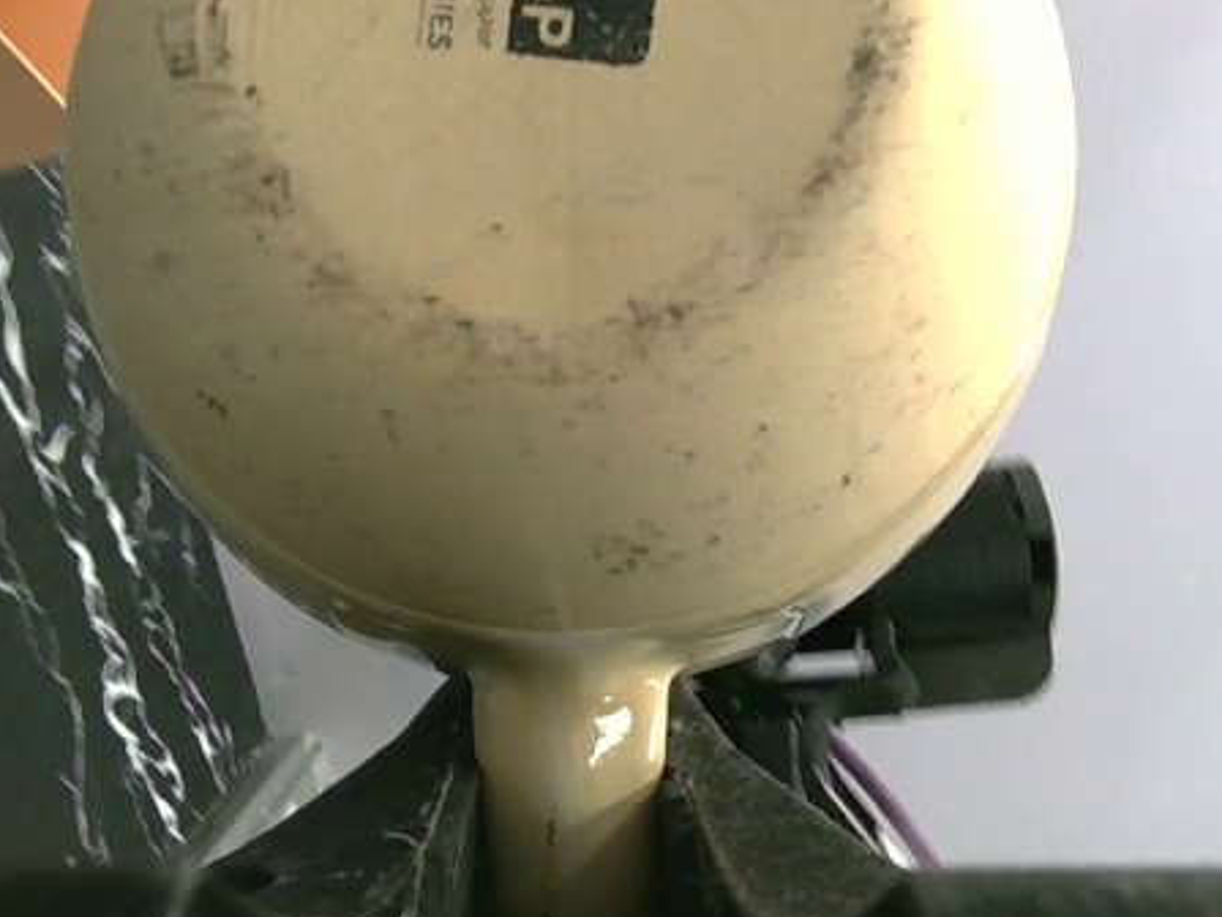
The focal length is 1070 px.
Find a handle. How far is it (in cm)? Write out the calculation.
Location: (565, 732)
Edges: (488, 838), (654, 847)
Size in the image = sqrt((654 - 488)^2 + (847 - 838)^2) = 166 px
Physical size ≈ 1.7 cm
Distance from the camera = focal length * physical size / size in the image = 1070 * 1.7 / 166 = 11.0 cm
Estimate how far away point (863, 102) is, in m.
0.09
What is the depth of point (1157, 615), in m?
0.57
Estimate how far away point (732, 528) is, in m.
0.09
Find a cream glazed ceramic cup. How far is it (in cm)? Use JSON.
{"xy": [571, 255], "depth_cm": 8.7}
